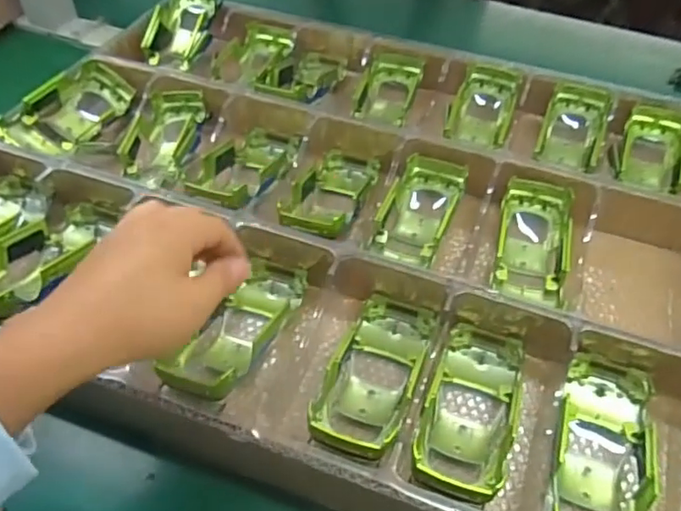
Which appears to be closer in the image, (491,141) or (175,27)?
(491,141)

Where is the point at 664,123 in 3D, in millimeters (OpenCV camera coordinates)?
(301, -119, 537)

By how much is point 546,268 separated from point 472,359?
0.361 feet

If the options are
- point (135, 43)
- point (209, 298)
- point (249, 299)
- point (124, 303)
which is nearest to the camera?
point (124, 303)

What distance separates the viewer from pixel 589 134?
21.44 inches

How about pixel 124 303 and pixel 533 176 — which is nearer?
pixel 124 303

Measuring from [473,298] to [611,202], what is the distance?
0.598 ft

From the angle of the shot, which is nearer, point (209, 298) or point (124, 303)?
point (124, 303)

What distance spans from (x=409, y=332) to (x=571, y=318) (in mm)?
107

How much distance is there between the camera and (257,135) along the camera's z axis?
1.770 ft

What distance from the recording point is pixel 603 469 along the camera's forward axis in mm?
325

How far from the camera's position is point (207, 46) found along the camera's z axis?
61.6cm

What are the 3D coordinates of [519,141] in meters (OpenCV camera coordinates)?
(0.185, -0.114, 0.595)

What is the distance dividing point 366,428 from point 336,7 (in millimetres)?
769

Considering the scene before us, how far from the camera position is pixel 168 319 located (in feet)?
0.861

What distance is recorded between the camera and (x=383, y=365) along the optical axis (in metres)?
0.379

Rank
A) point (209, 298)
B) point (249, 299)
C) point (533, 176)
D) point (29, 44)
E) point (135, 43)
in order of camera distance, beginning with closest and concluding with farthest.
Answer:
point (209, 298) → point (249, 299) → point (533, 176) → point (135, 43) → point (29, 44)

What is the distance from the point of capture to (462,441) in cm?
33.5

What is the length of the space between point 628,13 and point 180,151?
1707 mm

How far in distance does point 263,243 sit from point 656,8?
72.24 inches

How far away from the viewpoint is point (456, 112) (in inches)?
21.54

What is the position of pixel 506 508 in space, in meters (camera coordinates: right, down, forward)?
(0.100, 0.153, 0.321)

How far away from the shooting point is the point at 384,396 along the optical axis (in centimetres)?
35.4
